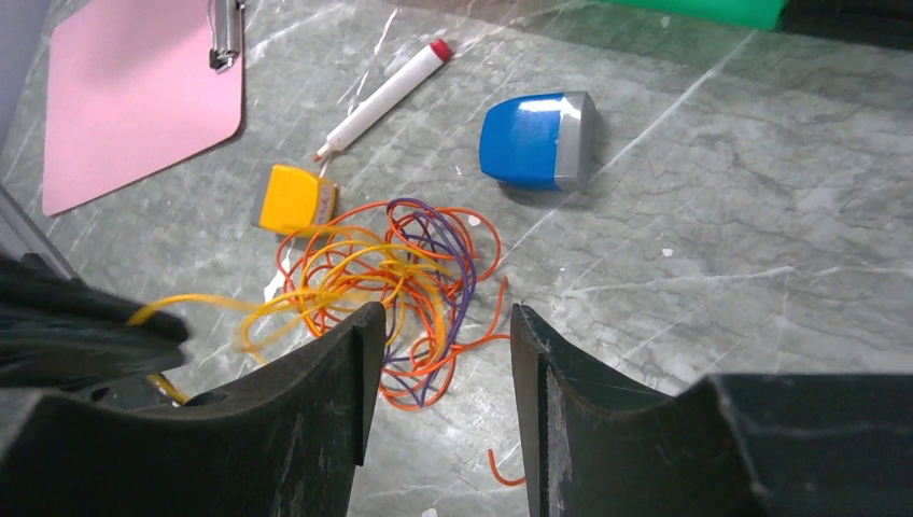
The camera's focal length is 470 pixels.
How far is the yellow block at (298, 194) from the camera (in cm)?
29.6
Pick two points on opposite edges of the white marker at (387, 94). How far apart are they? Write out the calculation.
Actual span ~ 11.1 cm
Endpoints: (313, 159), (446, 44)
Span in the image = sqrt((446 - 313)**2 + (159 - 44)**2) = 176 px
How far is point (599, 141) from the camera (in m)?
0.226
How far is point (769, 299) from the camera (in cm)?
18.8
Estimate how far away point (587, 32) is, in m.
0.234
